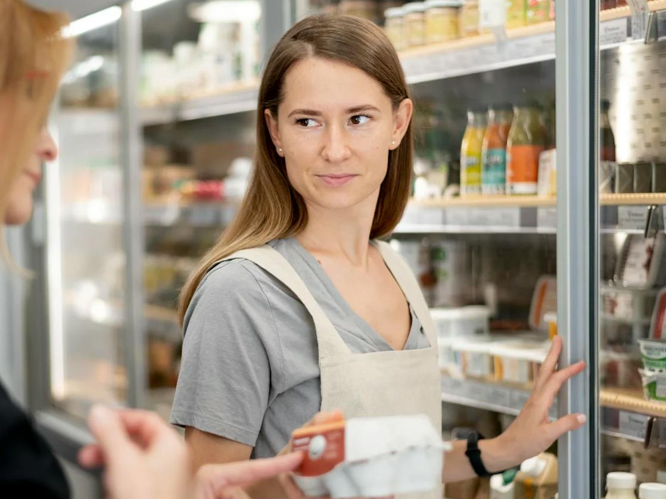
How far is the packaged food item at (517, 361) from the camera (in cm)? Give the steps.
Endpoints: (492, 350), (548, 350)
Real size ≈ 13.4 cm
Size in pixels = 548 − 492 = 56 px
Focal length ≈ 900 px
Distance from the camera = focal length × real size ÷ size in pixels = 900 × 13.4 ÷ 56 = 215.4 cm
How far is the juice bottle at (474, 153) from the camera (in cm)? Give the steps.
Endpoints: (475, 111), (468, 195)
Real size ≈ 21.9 cm
Size in pixels = √((475 − 468)² + (195 − 111)²) = 84 px
Distance from the camera = focal length × real size ÷ size in pixels = 900 × 21.9 ÷ 84 = 234.6 cm
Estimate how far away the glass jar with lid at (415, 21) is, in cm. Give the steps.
Endpoints: (413, 2), (414, 46)
Real size ≈ 11.5 cm
Size in pixels = √((414 − 413)² + (46 − 2)²) = 44 px
Distance from the camera = focal length × real size ÷ size in pixels = 900 × 11.5 ÷ 44 = 235.2 cm
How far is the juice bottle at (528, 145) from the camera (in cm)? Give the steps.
Endpoints: (525, 106), (525, 194)
Real size ≈ 21.3 cm
Size in pixels = 194 − 106 = 88 px
Distance from the camera = focal length × real size ÷ size in pixels = 900 × 21.3 ÷ 88 = 217.8 cm
